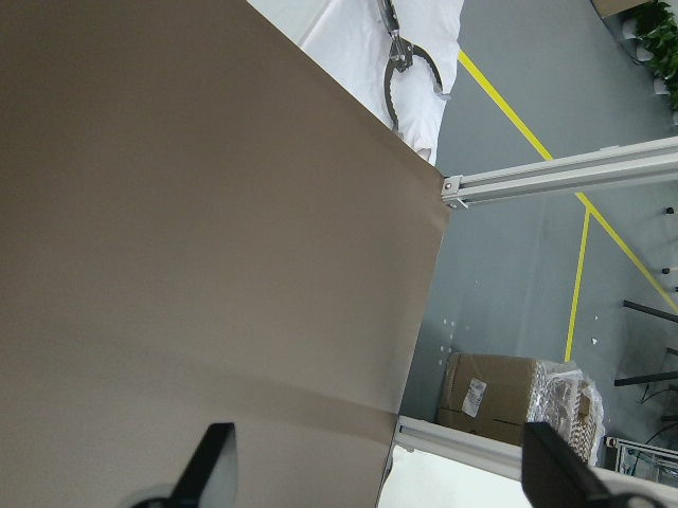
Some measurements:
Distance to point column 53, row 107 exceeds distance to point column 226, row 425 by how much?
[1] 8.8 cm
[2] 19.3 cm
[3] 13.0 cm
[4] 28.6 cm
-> [2]
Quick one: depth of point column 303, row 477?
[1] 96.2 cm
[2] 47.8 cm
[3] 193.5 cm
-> [2]
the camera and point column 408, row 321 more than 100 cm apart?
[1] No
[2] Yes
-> [1]
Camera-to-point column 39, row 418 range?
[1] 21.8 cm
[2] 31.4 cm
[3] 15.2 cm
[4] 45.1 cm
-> [2]
